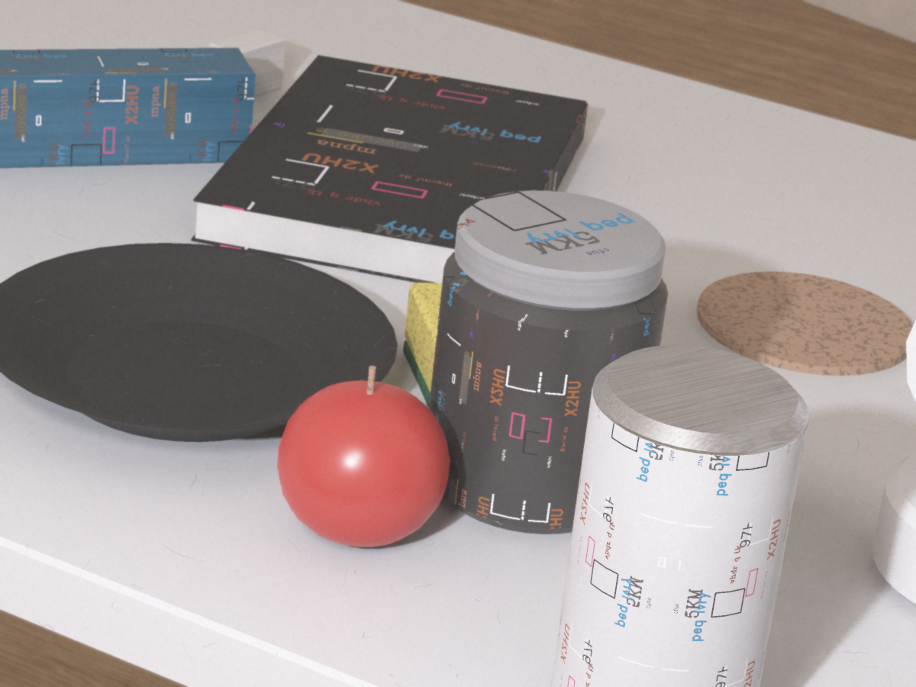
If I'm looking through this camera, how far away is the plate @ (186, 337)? 101.2 cm.
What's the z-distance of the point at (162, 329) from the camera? 101.7 cm.
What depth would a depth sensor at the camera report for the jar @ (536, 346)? 86.7 cm.
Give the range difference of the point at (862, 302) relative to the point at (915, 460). 19.9 cm.
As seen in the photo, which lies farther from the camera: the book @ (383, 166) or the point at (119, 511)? The book @ (383, 166).
